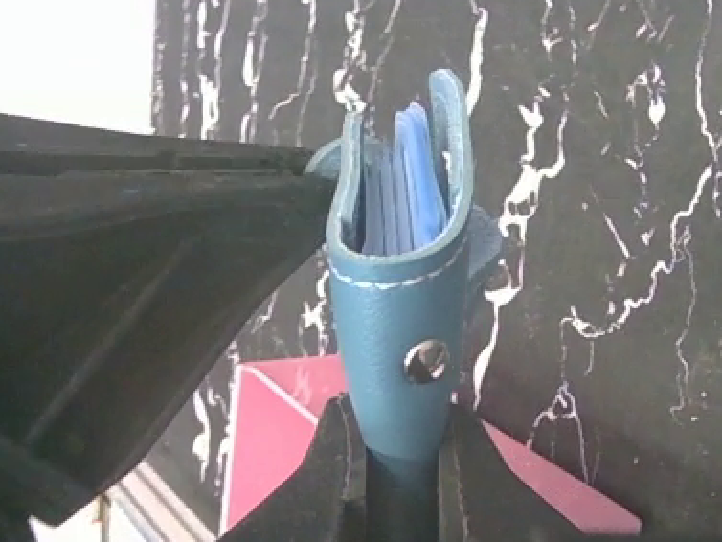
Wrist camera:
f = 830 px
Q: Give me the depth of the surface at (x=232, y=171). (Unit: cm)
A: Around 16.6cm.
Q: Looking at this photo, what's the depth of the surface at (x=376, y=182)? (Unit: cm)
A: Estimated at 12.6cm.
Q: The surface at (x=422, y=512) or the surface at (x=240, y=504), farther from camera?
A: The surface at (x=240, y=504) is more distant.
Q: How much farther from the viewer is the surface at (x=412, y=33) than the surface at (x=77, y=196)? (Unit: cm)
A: 23.8cm more distance.
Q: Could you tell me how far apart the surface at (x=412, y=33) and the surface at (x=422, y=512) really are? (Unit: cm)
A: Straight line: 29.6cm.
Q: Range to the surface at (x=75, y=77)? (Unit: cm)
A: Around 64.7cm.
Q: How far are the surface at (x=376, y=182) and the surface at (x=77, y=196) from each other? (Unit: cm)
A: That's roughly 5.1cm.
